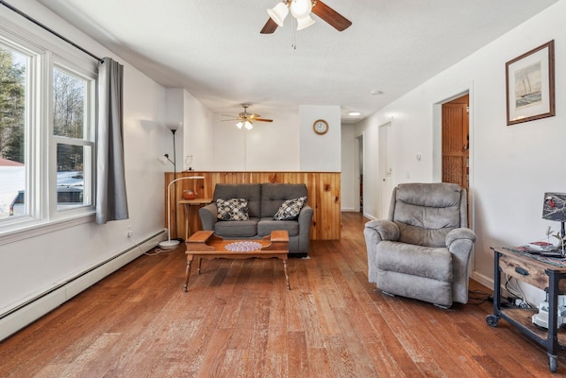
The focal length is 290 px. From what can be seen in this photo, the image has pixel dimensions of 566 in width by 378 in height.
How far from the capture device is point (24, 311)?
2.01 meters

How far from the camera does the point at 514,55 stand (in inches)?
101

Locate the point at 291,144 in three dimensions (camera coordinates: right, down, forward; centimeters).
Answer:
(22, -110, 713)

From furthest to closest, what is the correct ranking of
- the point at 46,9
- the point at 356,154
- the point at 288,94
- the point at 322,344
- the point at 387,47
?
the point at 356,154 > the point at 288,94 > the point at 387,47 > the point at 46,9 > the point at 322,344

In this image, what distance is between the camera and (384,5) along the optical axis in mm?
2240

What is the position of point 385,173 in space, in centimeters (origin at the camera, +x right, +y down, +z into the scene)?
(207, -32, 594)

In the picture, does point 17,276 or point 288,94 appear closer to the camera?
point 17,276

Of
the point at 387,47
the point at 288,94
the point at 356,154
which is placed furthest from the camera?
the point at 356,154

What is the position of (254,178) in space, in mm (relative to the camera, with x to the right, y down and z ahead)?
(-471, -178, 4704)

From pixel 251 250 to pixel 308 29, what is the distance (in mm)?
2090

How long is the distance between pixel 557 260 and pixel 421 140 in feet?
8.56

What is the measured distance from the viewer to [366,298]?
8.49 ft

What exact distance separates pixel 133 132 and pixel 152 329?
8.17 ft

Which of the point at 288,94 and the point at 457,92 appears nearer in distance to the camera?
the point at 457,92

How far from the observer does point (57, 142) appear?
2.45 metres

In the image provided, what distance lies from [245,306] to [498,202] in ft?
8.15

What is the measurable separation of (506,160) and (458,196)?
0.48 meters

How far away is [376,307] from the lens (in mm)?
2405

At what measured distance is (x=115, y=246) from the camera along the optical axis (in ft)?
10.6

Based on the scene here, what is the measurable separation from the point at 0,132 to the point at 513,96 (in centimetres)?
403

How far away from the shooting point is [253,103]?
551 centimetres

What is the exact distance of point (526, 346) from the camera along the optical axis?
1.89m

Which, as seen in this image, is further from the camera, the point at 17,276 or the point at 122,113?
the point at 122,113
